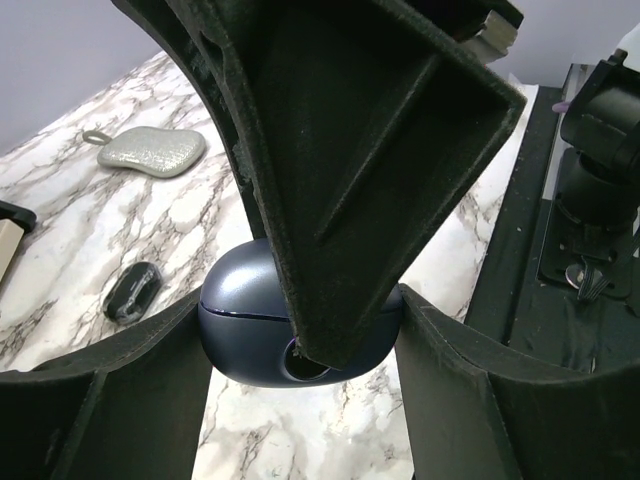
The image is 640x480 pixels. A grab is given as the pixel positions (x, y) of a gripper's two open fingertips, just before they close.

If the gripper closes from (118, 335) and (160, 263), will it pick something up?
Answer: Yes

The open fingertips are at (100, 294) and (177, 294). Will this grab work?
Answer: Yes

